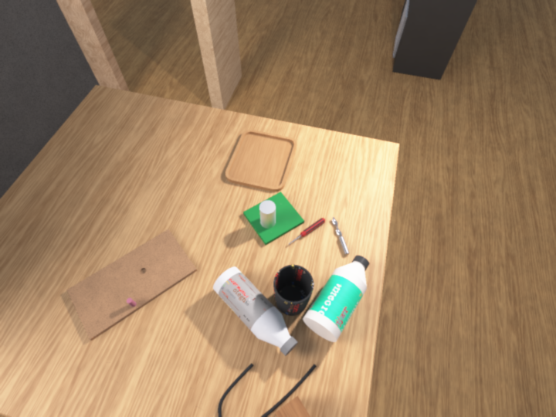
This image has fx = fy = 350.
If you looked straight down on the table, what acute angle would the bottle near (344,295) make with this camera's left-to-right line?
Around 55°.
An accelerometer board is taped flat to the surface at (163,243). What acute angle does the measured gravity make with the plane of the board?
Around 90°.
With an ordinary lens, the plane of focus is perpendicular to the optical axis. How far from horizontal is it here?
Around 32°.
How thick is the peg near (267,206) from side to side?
Around 0.03 meters.
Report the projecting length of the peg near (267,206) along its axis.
Around 0.06 meters.
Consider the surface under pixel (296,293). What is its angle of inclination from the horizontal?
Around 0°.
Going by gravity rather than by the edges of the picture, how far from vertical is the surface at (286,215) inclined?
Around 90°.
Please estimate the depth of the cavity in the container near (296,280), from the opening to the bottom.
Around 0.08 meters.
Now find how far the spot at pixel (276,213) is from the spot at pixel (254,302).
Around 0.21 meters.
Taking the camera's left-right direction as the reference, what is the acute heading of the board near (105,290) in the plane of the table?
Around 38°.
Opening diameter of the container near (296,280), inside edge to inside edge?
Around 0.06 meters.
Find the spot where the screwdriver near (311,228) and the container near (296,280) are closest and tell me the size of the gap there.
Around 0.08 meters.
